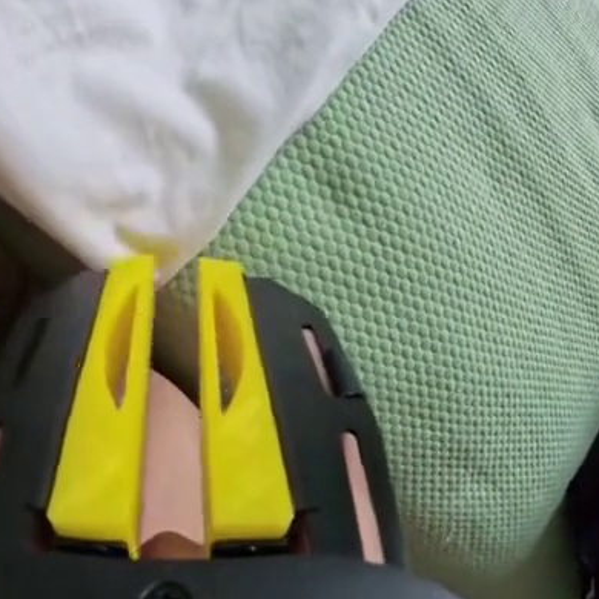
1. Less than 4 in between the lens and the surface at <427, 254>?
No.
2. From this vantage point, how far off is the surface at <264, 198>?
8.0 in.
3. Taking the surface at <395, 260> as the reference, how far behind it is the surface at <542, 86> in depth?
2.3 in.
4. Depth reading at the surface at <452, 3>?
9.7 in.
